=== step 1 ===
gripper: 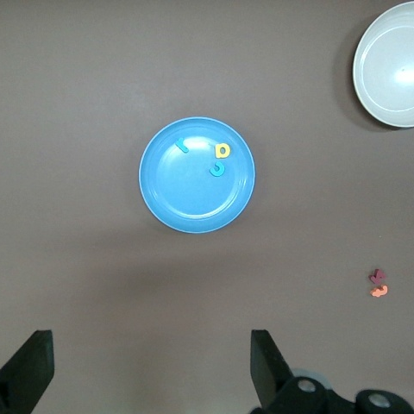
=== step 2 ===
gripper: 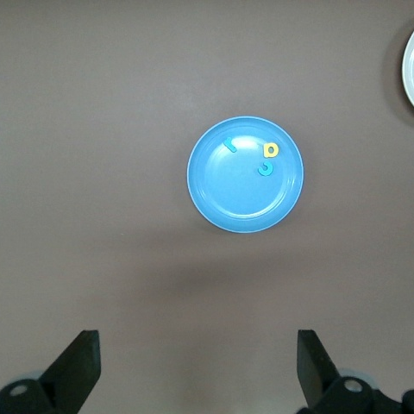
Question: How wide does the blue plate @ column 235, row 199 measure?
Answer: Approximately 19.8 centimetres.

